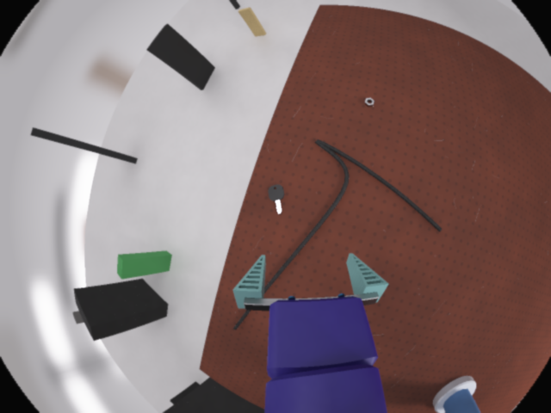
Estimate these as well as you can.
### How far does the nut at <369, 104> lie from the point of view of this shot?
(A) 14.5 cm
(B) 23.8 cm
B

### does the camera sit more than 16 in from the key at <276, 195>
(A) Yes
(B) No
B

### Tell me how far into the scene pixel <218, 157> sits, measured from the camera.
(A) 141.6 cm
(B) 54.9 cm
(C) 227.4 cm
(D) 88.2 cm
A

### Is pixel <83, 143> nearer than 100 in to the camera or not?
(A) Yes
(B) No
A

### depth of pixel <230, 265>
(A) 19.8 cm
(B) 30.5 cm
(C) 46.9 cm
B

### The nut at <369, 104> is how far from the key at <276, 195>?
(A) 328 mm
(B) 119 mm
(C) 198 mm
C

